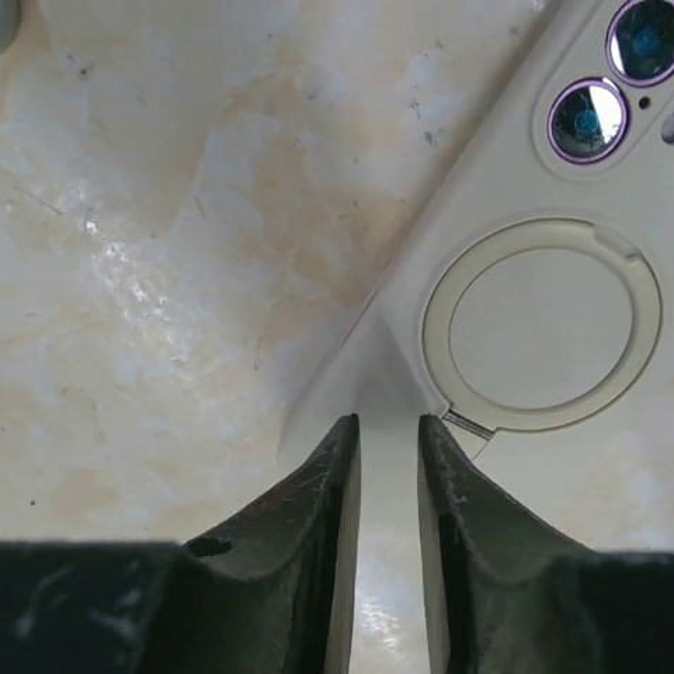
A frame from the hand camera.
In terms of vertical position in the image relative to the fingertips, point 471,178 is further up.
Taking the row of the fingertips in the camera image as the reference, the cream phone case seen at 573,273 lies above it.
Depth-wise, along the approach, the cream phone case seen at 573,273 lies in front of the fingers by 1.1 in.
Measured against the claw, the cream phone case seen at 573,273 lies right.
